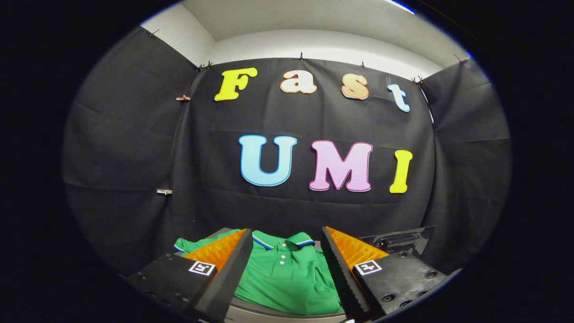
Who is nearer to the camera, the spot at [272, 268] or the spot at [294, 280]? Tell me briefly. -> The spot at [294, 280].
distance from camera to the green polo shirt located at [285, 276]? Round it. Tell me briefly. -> Somewhere near 18cm.
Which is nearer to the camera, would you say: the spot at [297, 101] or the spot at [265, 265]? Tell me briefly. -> Looks like the spot at [265, 265].
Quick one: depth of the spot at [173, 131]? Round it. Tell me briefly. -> 79cm or so.
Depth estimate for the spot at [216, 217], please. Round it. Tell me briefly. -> 81cm, roughly.
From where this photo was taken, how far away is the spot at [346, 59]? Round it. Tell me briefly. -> Roughly 92cm from the viewpoint.
